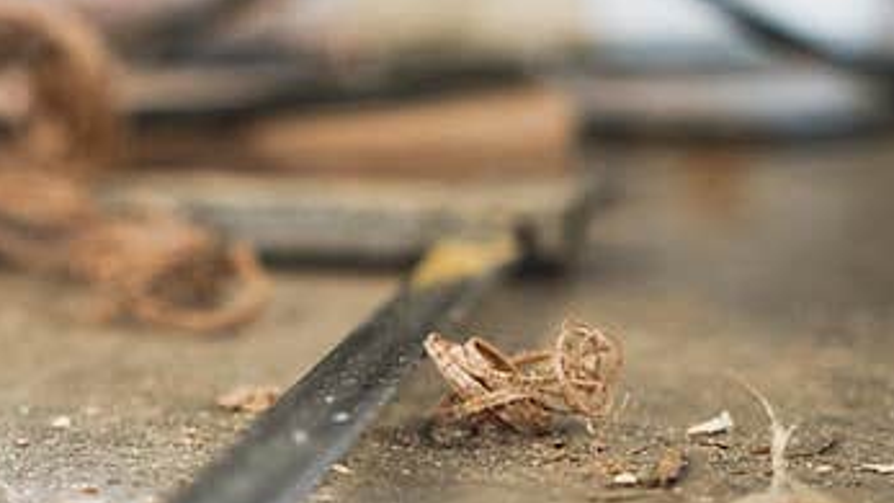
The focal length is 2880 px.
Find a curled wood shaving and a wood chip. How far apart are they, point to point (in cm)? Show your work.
Curled wood shaving: pixel (63, 179), depth ≈ 44.3 cm
Wood chip: pixel (526, 380), depth ≈ 35.1 cm
Gap across the image ≈ 6.7 cm
Depth gap = 44.3 - 35.1 = 9.2 cm
Distance = √(gap across the image² + depth gap²) = √(6.7² + 9.2²) = 11.4 cm
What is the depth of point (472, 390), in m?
0.348
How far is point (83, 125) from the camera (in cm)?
45.7
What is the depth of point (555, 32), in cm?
62.9
